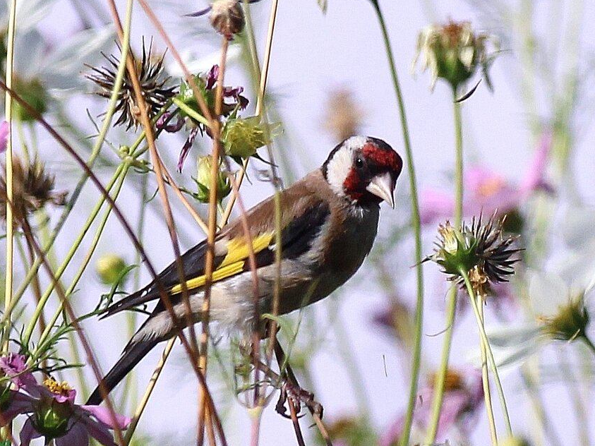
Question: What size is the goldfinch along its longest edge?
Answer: 117 mm

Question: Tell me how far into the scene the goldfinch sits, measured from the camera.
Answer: 525 mm

